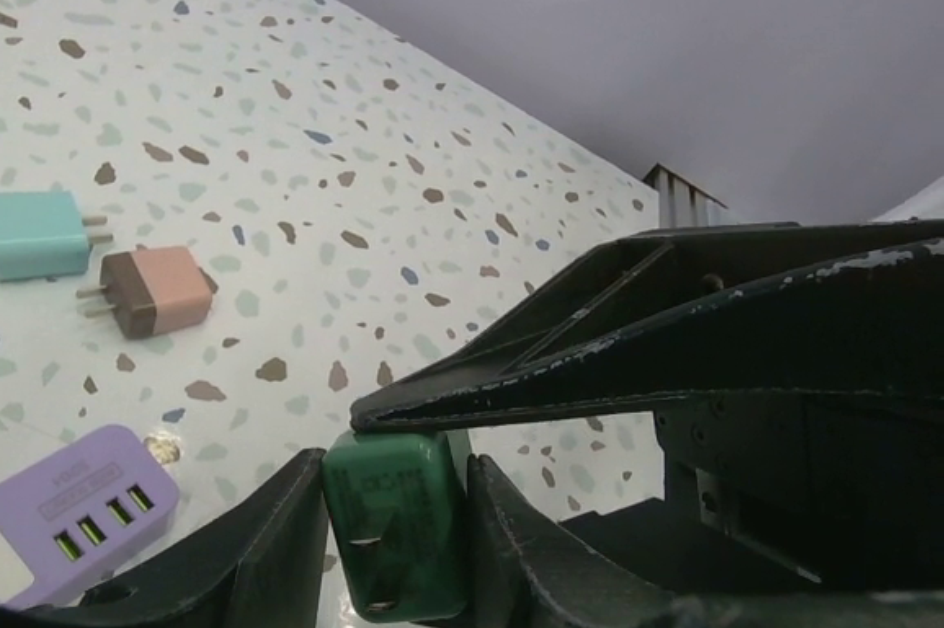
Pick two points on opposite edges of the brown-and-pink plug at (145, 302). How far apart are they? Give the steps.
Physical span: about 4.4 cm
Opposite edges: (137, 251), (151, 335)
Span in the image = sqrt((151 - 137)^2 + (335 - 251)^2) = 85 px
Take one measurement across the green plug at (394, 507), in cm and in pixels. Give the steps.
Physical span: about 4.0 cm
Opposite edges: (388, 434), (404, 621)
Span in the image = sqrt((404 - 388)^2 + (621 - 434)^2) = 188 px
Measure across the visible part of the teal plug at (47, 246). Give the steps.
Physical span: about 4.2 cm
Opposite edges: (42, 193), (50, 276)
Span in the image = sqrt((50 - 42)^2 + (276 - 193)^2) = 83 px
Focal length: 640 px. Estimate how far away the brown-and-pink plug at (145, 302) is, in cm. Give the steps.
Depth = focal length * physical span / span in the image = 640 * 4.4 / 85 = 33.1 cm
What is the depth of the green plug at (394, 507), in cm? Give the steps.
Depth = focal length * physical span / span in the image = 640 * 4.0 / 188 = 13.6 cm
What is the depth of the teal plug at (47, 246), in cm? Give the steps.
Depth = focal length * physical span / span in the image = 640 * 4.2 / 83 = 32.4 cm
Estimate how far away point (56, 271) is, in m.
0.328
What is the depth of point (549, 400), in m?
0.119
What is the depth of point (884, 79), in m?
0.597
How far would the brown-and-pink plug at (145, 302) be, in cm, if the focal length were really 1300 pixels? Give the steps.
Depth = focal length * physical span / span in the image = 1300 * 4.4 / 85 = 67.3 cm
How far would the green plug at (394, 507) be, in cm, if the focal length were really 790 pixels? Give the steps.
Depth = focal length * physical span / span in the image = 790 * 4.0 / 188 = 16.8 cm
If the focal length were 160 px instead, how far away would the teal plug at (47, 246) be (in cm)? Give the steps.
Depth = focal length * physical span / span in the image = 160 * 4.2 / 83 = 8.1 cm
